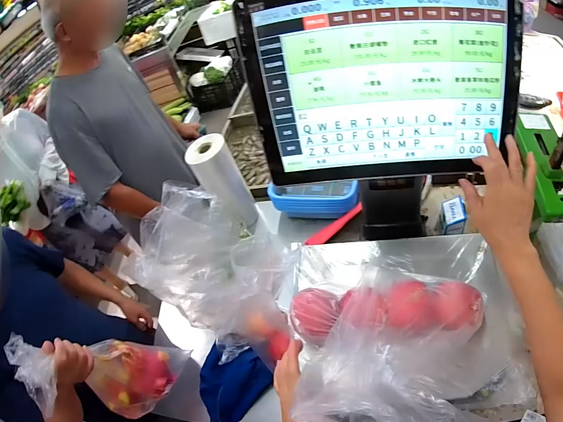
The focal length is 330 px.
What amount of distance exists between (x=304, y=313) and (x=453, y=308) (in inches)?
8.10

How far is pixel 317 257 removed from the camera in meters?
0.596

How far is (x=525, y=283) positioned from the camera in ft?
1.002

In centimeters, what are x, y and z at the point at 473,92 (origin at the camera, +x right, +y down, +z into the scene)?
(23.0, -15.6, 34.3)

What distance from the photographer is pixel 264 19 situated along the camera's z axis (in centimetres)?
35.1

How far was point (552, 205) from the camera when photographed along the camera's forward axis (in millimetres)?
363

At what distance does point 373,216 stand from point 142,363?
0.524 m

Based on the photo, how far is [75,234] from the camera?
58.30 inches

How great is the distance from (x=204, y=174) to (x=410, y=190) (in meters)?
0.454

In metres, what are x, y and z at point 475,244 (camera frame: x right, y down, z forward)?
(0.336, 0.057, 0.502)

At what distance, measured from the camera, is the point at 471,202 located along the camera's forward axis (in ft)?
1.241

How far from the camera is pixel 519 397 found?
335 mm

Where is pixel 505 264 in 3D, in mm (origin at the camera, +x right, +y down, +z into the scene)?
(272, 65, 332)

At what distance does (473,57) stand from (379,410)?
1.344ft

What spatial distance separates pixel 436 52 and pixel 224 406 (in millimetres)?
698

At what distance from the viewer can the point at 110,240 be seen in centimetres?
171.0

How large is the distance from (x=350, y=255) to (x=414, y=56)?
0.360m

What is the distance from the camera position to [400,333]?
329 millimetres
